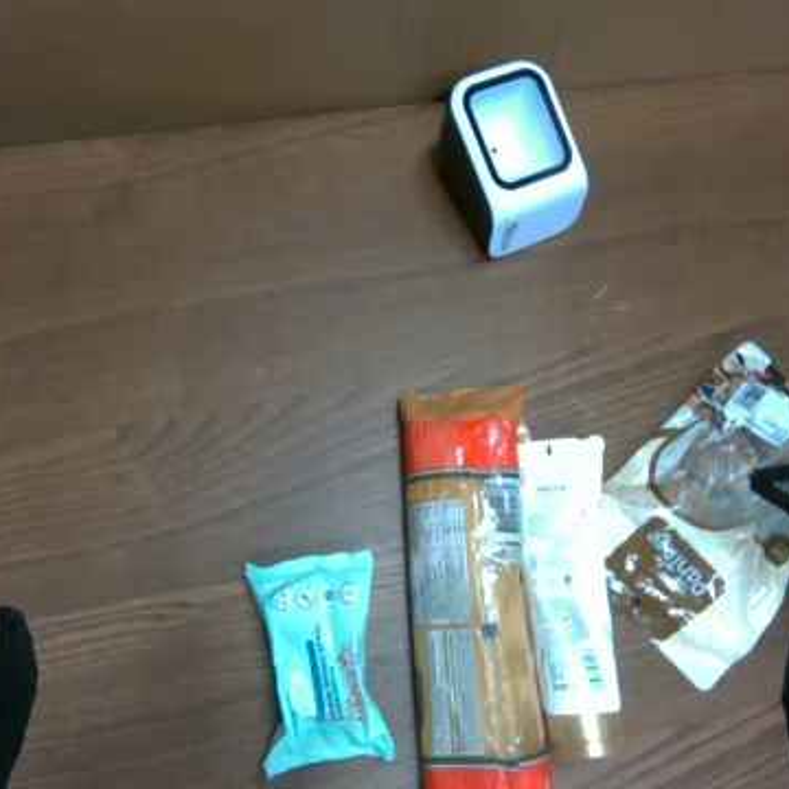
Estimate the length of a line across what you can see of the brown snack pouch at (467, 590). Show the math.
Actual span ~ 7.4 cm
Edge pixels: (411, 595), (523, 587)
Span in pixels = sqrt((523 - 411)**2 + (595 - 587)**2) = 112 px
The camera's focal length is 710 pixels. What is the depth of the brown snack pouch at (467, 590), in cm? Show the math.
Depth = focal length * actual span / span in pixels = 710 * 7.4 / 112 = 46.9 cm
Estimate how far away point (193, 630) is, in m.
0.47
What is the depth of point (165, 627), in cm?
47.4
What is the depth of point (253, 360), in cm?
54.4
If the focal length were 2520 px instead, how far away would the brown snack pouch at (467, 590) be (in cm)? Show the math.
Depth = focal length * actual span / span in pixels = 2520 * 7.4 / 112 = 166.5 cm
